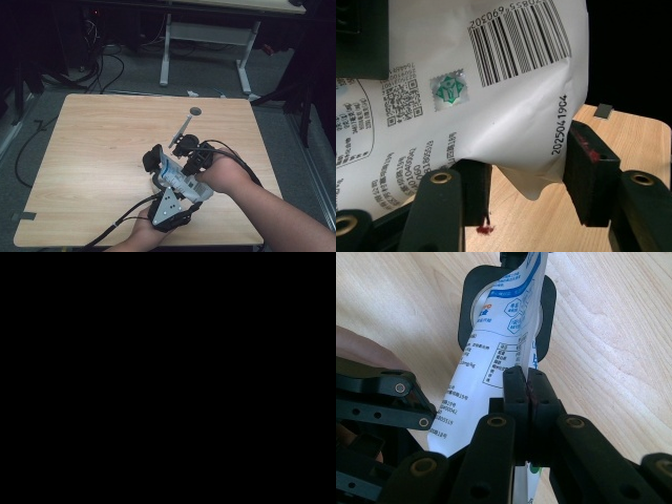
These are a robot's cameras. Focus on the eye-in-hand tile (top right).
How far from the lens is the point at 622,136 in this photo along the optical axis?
0.326 metres

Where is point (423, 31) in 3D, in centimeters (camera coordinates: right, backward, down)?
(-2.4, -7.4, -2.9)

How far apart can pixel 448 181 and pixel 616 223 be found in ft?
0.158

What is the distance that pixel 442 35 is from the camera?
7.5 centimetres

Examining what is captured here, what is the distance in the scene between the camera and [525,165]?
3.19 inches

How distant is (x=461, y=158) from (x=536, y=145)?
2.4cm

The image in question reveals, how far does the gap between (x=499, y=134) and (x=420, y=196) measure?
28 mm

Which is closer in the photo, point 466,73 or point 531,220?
point 466,73

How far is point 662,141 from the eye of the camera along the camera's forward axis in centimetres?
31.3

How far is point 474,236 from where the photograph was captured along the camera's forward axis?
0.686ft

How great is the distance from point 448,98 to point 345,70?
30 mm

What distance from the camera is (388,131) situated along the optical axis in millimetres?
80

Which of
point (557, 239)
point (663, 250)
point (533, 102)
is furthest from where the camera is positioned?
point (557, 239)

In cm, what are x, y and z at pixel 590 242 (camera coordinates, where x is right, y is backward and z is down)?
(7.2, -20.2, 9.6)

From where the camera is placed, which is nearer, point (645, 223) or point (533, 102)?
point (645, 223)

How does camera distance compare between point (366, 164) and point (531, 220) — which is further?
point (531, 220)

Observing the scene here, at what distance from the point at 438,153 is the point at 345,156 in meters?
0.044

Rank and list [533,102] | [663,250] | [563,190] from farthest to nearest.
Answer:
[563,190] → [533,102] → [663,250]

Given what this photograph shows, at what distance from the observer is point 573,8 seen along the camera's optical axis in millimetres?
77

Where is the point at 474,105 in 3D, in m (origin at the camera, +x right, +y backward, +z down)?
(-0.009, -0.077, -0.006)

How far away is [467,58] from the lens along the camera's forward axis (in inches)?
3.05

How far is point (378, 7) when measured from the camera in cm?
6.4

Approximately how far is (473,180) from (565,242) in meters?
0.163
